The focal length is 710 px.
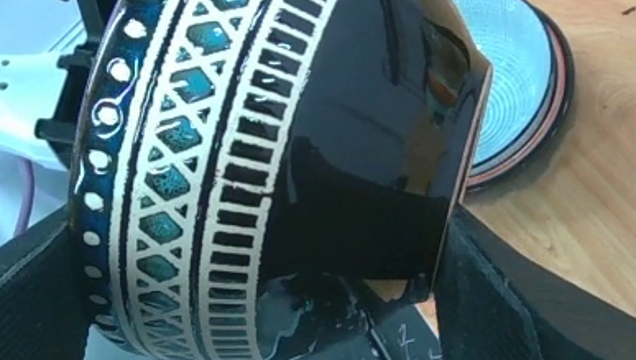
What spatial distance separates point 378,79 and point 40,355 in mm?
69

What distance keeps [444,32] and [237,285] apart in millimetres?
60

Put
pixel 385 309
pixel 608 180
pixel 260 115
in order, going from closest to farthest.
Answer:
pixel 260 115, pixel 385 309, pixel 608 180

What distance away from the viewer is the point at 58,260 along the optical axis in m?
0.112

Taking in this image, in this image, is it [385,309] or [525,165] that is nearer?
[385,309]

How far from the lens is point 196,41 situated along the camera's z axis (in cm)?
11.2

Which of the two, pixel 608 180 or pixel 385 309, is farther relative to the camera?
pixel 608 180

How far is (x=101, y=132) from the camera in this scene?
0.114 metres

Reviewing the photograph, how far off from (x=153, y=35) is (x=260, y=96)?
0.020 m

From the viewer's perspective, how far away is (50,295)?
10.8 cm

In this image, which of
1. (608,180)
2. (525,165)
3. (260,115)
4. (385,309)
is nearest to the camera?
(260,115)

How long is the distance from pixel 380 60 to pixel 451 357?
51 millimetres

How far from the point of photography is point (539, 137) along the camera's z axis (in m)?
0.344

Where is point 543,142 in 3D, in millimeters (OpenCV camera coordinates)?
(109, -19, 346)

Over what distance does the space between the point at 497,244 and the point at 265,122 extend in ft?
0.140

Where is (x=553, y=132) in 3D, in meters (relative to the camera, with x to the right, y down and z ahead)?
(0.114, -0.024, 0.346)

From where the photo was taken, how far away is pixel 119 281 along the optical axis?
4.82 inches

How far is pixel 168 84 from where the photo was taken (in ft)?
0.367

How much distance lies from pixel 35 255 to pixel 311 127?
4.7 cm

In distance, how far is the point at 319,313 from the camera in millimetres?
130

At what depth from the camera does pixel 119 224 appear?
11.7 centimetres

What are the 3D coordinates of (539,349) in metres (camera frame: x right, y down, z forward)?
(0.024, 0.018, 0.080)
